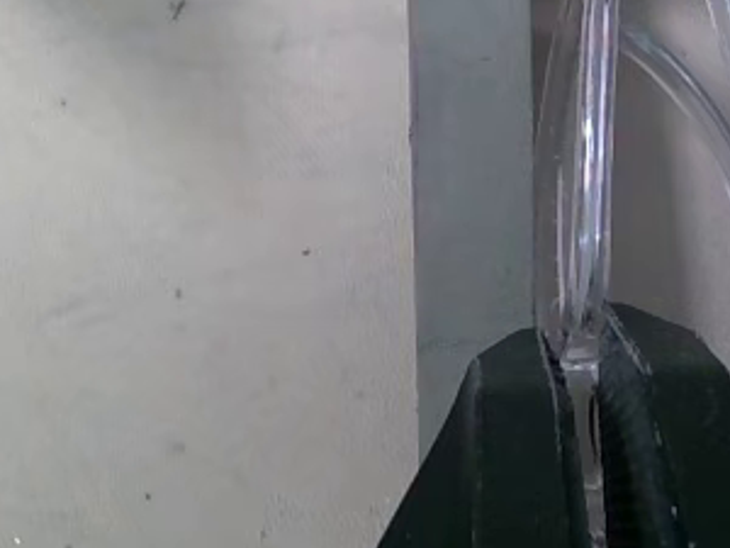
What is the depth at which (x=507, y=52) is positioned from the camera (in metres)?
0.123

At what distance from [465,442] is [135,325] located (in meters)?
0.092

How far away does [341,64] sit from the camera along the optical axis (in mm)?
156

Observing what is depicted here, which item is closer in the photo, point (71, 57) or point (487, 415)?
point (487, 415)

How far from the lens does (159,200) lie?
0.523 feet

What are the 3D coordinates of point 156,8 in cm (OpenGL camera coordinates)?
(-3.5, 4.5, -17.1)

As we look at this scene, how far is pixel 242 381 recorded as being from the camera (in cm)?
14.6

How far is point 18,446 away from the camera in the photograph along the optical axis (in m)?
0.155

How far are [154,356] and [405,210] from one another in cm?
4.5

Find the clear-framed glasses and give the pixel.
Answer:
[594, 147]

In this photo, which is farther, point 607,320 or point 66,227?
point 66,227

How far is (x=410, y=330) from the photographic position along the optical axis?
0.140 meters

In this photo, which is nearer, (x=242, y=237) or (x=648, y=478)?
(x=648, y=478)

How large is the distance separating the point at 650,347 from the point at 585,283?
0.079 feet

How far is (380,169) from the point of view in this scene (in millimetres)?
148

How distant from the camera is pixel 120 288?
6.18 inches

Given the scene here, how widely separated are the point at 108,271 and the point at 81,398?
20 mm

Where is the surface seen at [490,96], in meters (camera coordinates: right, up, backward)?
(0.016, 0.023, -0.122)
